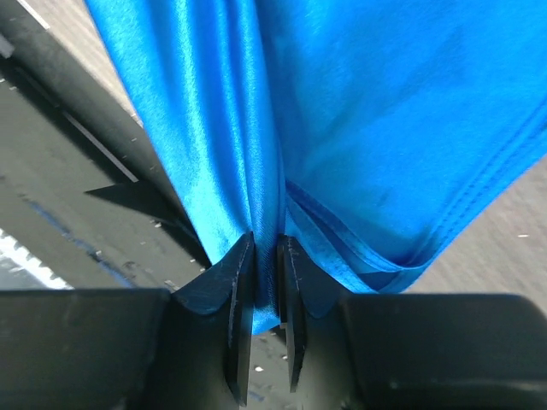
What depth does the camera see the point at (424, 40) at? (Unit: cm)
11.8
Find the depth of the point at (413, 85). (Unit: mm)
125
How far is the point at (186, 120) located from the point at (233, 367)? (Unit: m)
0.098
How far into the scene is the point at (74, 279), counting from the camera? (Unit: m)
0.236
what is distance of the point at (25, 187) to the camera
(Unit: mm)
203
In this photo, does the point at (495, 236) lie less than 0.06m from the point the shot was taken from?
no
